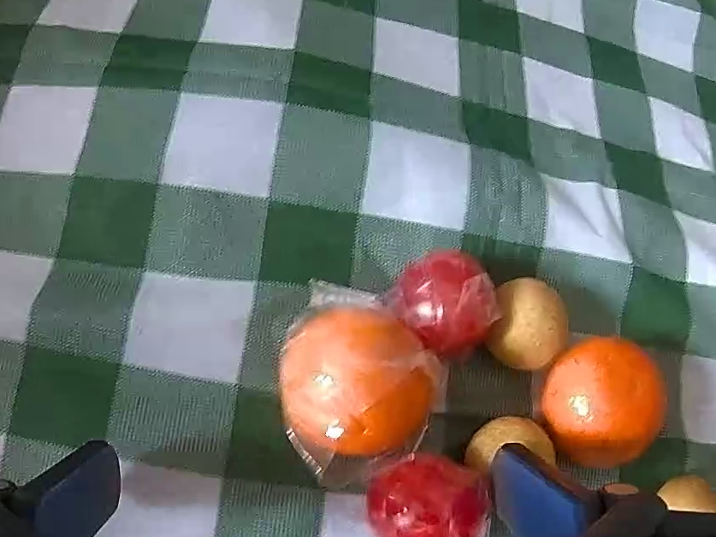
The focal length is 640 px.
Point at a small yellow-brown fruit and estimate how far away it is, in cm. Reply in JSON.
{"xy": [529, 333], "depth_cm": 17.2}
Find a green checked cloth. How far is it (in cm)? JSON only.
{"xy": [105, 40], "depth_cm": 19.9}
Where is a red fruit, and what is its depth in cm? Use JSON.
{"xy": [429, 508], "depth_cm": 14.6}
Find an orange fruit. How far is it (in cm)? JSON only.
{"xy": [605, 404], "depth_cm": 15.8}
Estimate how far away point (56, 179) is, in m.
0.181
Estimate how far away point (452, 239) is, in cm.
18.9
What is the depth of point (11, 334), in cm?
16.4
